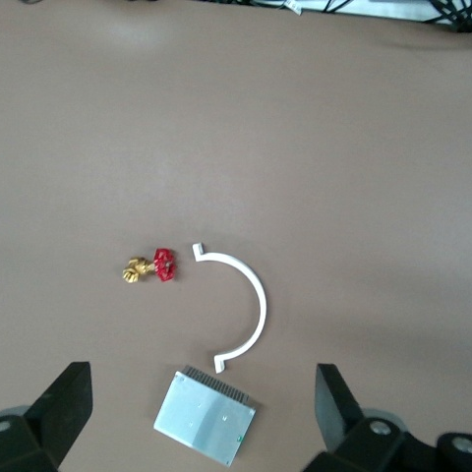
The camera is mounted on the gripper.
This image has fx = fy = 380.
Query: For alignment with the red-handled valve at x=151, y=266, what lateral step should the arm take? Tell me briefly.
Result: Estimate: 4.2 inches left.
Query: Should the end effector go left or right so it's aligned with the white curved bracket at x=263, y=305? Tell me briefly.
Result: Pretty sure it's right.
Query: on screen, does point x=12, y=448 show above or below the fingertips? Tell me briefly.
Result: Point x=12, y=448 appears below the fingertips in the shot.
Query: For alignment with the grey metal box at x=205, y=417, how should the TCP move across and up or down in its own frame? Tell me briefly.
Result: Shift 0.9 inches left and 9.3 inches down.
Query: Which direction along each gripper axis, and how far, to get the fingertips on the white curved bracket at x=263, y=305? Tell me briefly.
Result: Shift 2.5 inches right, 2.8 inches down and 15.7 inches forward.
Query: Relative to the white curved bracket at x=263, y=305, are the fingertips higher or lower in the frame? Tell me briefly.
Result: In the frame, the fingertips appear lower than the white curved bracket at x=263, y=305.
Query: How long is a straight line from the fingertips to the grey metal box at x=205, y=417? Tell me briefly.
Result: I estimate 17.7 inches.
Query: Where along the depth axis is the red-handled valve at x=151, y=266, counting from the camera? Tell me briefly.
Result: The depth is 23.0 inches.
